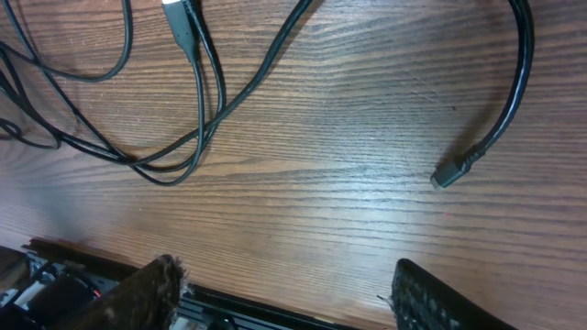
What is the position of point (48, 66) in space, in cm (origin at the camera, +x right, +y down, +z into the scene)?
(-21.6, -8.7, 26.2)

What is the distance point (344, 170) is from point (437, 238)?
8.4cm

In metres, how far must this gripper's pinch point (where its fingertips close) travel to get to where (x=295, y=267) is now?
0.206

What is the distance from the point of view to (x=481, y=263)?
0.210 meters

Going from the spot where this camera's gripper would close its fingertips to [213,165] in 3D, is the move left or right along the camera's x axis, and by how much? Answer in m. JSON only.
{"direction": "left", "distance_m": 0.066}

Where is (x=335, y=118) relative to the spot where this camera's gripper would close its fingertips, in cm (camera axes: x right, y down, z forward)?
(2.9, -6.4, 9.6)

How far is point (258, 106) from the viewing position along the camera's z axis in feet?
0.677

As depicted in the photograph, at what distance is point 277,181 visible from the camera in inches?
9.38

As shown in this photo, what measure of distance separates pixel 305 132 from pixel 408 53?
0.261ft

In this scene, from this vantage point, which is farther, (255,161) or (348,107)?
(255,161)

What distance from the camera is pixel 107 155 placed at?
0.992 feet

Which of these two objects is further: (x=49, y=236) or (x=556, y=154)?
(x=49, y=236)

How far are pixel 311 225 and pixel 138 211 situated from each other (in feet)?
0.701

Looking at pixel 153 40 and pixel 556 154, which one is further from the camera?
pixel 153 40

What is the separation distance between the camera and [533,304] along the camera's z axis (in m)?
0.212

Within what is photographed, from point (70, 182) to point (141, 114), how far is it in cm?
19.4

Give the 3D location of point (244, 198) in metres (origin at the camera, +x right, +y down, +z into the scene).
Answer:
(-0.041, 0.031, 0.263)

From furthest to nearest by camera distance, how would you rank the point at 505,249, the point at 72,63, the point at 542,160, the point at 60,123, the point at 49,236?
1. the point at 49,236
2. the point at 60,123
3. the point at 72,63
4. the point at 505,249
5. the point at 542,160

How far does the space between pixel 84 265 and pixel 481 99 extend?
533 millimetres

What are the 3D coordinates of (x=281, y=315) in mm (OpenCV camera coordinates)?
(-11, 174, 338)

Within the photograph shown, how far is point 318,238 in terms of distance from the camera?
25.6 cm

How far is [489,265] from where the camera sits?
0.683 ft

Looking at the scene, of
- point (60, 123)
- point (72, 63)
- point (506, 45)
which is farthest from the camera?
point (60, 123)

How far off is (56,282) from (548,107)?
569 millimetres

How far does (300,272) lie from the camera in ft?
0.955

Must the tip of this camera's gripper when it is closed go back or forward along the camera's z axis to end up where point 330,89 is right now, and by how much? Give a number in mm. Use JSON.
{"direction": "forward", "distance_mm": 86}

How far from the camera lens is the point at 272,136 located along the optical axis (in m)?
0.216
